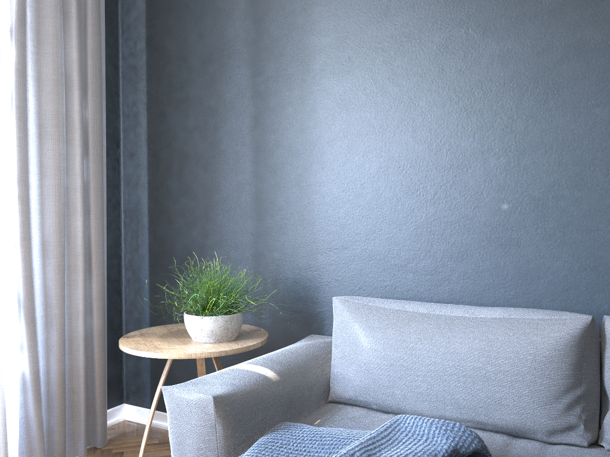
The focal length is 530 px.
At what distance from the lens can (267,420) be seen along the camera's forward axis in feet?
5.34

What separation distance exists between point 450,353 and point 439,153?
2.59 ft

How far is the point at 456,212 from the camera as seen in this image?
202cm

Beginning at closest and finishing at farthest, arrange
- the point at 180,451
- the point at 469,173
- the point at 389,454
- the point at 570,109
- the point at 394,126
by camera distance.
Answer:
the point at 389,454, the point at 180,451, the point at 570,109, the point at 469,173, the point at 394,126

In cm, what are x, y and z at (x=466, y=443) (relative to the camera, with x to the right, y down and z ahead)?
(41, 53, 135)

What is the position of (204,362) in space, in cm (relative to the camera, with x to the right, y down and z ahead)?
(-44, 55, 230)

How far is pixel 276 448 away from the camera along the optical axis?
146cm

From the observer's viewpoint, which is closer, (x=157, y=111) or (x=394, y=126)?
(x=394, y=126)

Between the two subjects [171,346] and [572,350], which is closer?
[572,350]

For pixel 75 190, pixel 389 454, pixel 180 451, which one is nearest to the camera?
pixel 389 454

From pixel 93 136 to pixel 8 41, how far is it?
512mm

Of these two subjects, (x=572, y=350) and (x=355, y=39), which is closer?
(x=572, y=350)

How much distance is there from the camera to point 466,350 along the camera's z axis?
1643 millimetres

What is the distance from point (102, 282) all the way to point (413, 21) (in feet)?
5.90

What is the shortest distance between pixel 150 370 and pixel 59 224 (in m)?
0.95

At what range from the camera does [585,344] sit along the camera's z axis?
1.55 m

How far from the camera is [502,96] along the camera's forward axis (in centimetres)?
193

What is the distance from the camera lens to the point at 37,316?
7.25 ft

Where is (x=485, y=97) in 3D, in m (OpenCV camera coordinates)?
(0.67, -0.52, 1.96)

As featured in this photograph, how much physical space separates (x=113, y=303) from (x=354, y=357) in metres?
1.57

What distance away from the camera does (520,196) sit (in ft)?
6.26

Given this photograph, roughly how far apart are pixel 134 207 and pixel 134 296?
48 cm

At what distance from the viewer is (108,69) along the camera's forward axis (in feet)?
9.15
